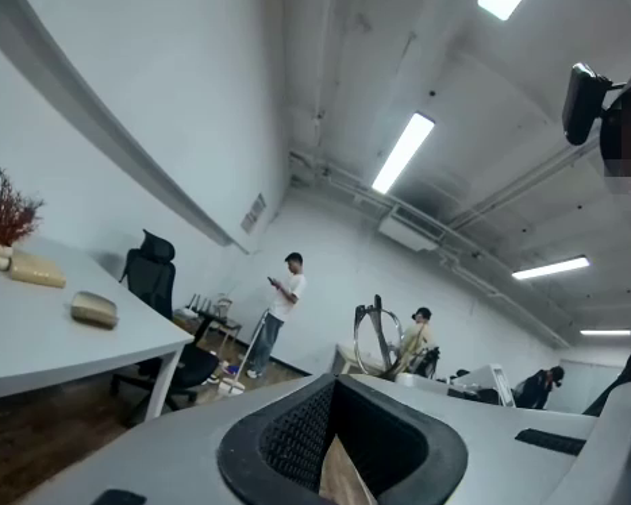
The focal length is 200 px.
**What's the range from the camera to the person located at (283, 305) (cm)? Digits only.**
252

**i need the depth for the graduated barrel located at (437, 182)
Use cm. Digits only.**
Not in frame.

